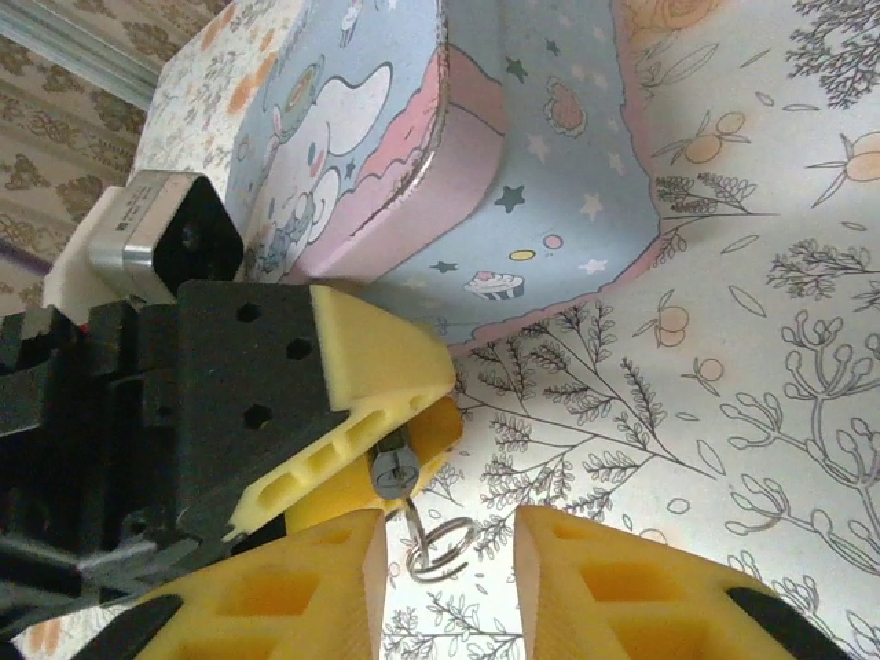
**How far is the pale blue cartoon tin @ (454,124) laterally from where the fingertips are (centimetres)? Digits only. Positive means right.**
0.1

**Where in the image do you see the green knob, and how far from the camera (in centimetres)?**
Not in the image

